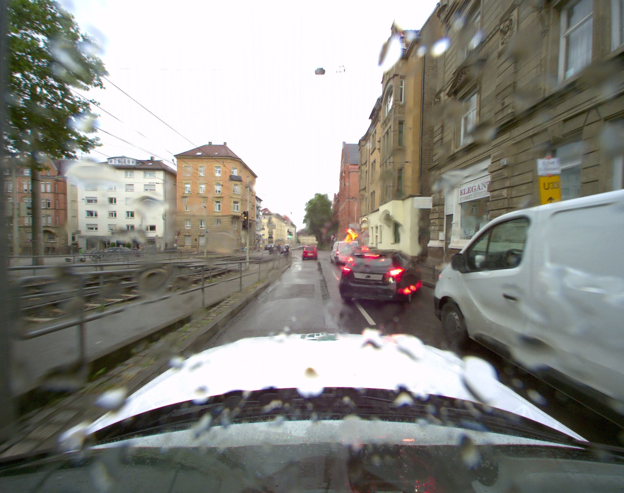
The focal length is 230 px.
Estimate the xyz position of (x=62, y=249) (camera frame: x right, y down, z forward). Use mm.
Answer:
(-52767, 951, 48464)

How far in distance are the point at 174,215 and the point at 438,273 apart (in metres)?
59.9

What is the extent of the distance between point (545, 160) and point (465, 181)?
663 cm

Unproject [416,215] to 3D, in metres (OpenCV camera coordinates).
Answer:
(6.93, -2.06, 16.17)

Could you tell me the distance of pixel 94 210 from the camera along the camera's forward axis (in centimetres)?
4836

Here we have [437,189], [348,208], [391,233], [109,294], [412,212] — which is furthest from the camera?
[348,208]

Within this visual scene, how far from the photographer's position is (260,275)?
37.8 ft

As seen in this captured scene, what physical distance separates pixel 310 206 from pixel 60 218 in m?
60.4

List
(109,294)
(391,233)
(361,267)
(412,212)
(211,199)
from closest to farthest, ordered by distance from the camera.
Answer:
(361,267), (109,294), (412,212), (391,233), (211,199)

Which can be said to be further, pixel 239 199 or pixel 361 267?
pixel 239 199

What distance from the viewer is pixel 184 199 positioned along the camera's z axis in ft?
159

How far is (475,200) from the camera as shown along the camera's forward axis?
11.1 meters

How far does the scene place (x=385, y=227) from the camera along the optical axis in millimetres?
22084

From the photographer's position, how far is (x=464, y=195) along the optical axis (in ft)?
34.7

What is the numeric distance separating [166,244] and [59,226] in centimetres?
2159

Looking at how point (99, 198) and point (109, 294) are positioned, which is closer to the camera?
point (109, 294)

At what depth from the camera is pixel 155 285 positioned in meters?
9.82

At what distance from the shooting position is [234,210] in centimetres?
4851

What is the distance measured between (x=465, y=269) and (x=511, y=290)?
789 millimetres

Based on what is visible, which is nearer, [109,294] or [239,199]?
[109,294]

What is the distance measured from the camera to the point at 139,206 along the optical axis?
48.4m

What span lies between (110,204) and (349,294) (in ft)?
202

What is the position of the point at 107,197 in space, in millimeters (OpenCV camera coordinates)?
(-43097, -9806, 48292)
